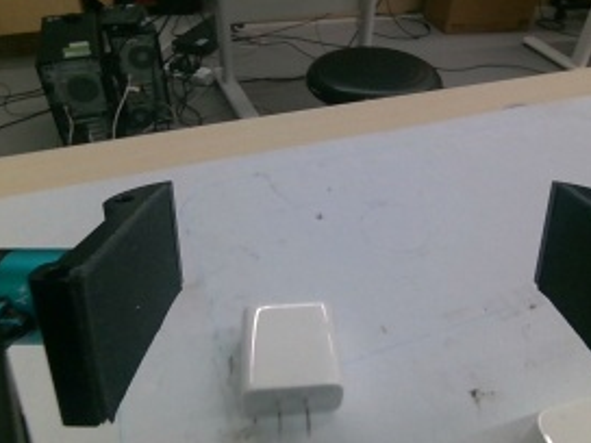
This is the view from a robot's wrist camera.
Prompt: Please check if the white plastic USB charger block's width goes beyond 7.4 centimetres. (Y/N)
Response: N

